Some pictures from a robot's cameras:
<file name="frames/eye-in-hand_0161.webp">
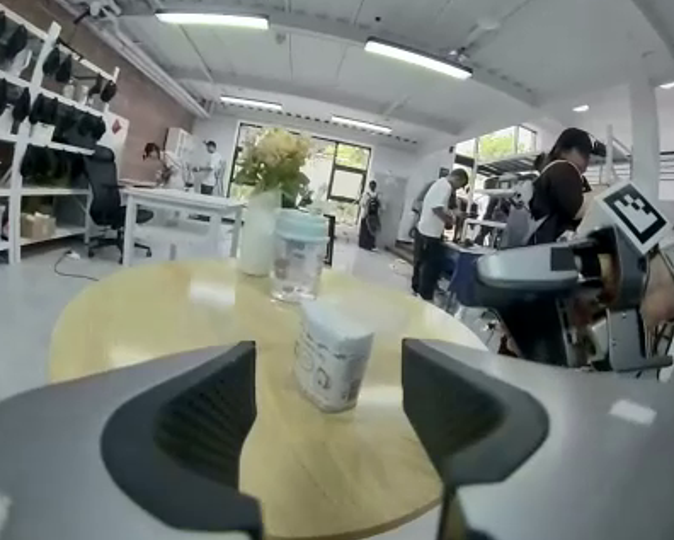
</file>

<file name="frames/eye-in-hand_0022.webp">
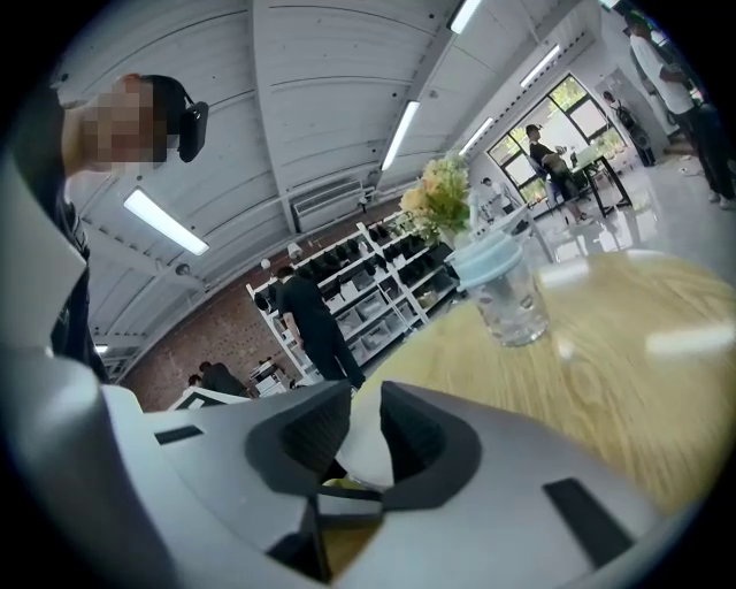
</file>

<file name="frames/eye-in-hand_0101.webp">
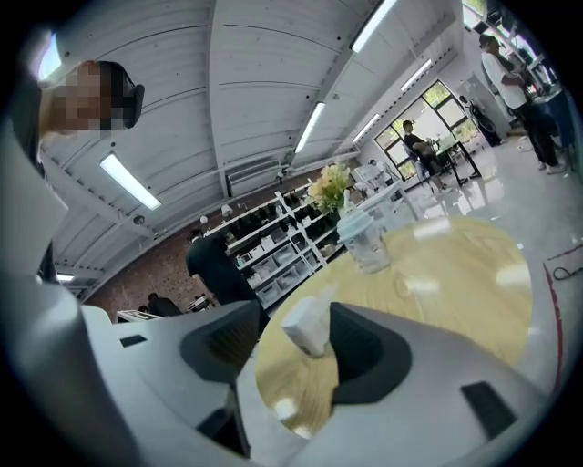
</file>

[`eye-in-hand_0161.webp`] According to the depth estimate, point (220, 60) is 3.0 m from the camera.
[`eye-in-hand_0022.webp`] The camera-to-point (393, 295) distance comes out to 2.8 m.
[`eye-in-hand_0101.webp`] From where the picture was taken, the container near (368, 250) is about 0.3 m away.
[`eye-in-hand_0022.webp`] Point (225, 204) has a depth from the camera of 1.7 m.
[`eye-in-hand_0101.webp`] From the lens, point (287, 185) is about 3.8 m away.
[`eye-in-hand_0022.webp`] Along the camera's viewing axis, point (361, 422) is 0.3 m out.
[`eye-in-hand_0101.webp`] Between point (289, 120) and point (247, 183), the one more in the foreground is point (289, 120).
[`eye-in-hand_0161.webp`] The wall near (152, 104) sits 3.3 m from the camera.
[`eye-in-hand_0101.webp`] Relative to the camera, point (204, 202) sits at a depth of 3.0 m.
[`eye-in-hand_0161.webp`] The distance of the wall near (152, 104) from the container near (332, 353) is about 5.3 m.
